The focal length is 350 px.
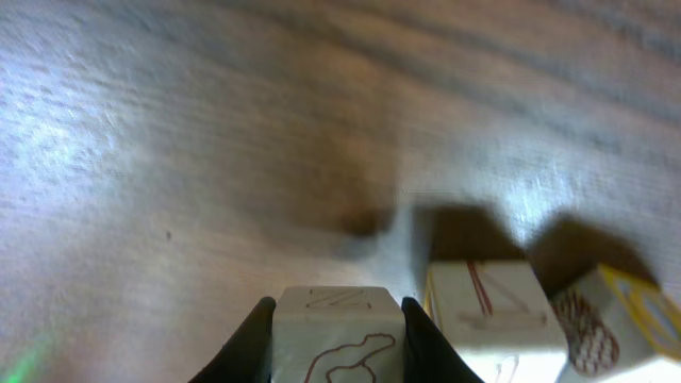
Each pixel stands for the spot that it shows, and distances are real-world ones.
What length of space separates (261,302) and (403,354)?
3.7 cm

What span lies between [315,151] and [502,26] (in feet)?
0.165

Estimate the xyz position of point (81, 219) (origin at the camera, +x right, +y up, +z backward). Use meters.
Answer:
(-0.084, -0.010, -0.112)

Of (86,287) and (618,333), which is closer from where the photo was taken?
(618,333)

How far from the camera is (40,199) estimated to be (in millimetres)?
108

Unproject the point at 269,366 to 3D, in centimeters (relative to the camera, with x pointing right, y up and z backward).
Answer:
(-1.6, -4.0, -7.9)

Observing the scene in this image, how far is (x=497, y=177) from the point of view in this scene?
3.58 inches

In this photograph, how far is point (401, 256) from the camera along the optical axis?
0.111m

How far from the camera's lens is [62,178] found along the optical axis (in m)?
0.102

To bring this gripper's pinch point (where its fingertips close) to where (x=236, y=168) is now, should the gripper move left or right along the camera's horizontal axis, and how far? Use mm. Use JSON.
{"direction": "left", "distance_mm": 28}

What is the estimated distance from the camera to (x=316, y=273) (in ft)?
0.388

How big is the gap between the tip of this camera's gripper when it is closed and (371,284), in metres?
0.028

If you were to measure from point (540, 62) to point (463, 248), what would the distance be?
5.6 centimetres

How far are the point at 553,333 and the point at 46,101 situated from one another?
5.62 inches

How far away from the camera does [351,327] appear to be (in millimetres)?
78

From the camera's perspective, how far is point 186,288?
0.129 meters

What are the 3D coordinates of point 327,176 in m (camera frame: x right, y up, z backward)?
(-0.003, 0.004, -0.095)

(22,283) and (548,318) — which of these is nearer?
(548,318)

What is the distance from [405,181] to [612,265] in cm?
7.3

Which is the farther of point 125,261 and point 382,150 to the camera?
point 125,261

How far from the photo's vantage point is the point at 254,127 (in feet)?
0.287

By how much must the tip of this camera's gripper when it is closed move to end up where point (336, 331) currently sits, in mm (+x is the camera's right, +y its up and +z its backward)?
(0, 3, 17)

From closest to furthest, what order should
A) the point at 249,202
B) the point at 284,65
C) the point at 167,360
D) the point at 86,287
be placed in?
1. the point at 284,65
2. the point at 249,202
3. the point at 86,287
4. the point at 167,360

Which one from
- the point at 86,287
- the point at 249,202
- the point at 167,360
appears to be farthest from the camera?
the point at 167,360

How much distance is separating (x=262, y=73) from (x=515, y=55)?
0.183 ft

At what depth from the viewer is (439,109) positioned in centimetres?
8.1

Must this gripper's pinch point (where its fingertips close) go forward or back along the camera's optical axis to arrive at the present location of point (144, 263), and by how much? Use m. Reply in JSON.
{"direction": "forward", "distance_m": 0.027}
